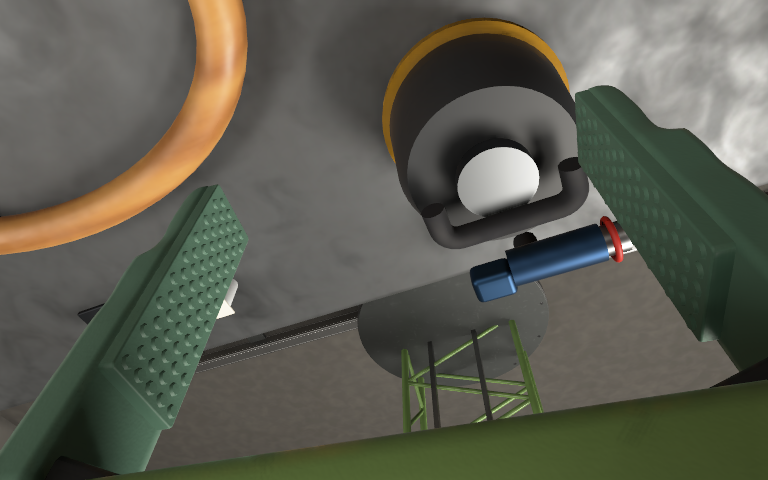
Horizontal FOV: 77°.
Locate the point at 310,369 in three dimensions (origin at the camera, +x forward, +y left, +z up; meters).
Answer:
(1.762, 0.267, -0.471)

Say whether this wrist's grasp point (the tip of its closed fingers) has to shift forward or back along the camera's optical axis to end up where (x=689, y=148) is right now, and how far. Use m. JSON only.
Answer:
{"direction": "back", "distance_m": 0.051}

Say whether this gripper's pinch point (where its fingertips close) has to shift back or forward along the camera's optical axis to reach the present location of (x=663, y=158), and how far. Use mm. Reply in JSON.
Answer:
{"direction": "back", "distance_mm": 51}

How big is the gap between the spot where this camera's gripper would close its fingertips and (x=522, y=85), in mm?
184

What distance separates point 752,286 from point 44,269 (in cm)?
60.1

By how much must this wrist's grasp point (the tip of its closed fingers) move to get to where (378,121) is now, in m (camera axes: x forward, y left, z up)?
(0.264, 0.008, 0.080)

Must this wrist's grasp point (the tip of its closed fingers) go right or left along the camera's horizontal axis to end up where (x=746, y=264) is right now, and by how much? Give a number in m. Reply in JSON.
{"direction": "right", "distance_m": 0.050}

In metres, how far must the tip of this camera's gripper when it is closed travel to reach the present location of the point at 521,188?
0.190

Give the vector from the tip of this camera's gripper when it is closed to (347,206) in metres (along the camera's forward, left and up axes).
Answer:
(0.314, 0.038, 0.012)

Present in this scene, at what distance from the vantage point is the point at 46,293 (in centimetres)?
53.0

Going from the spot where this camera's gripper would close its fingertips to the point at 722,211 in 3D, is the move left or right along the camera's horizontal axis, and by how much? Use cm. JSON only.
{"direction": "right", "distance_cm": 5.1}

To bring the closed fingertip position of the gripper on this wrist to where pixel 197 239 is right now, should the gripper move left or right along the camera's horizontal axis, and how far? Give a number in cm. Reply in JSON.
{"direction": "left", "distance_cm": 5.3}

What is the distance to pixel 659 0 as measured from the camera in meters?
0.352

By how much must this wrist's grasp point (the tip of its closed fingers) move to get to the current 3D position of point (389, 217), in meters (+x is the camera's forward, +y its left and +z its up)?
(0.321, -0.002, 0.002)

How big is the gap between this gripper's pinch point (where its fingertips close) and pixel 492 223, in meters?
0.187

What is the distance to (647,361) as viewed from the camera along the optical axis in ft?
5.635

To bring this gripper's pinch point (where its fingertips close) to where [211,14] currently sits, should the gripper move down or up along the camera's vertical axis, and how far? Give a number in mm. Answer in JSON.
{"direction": "up", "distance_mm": 133}

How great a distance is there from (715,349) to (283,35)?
1870 mm

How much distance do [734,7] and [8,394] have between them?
0.885 metres

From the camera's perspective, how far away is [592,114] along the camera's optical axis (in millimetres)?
118
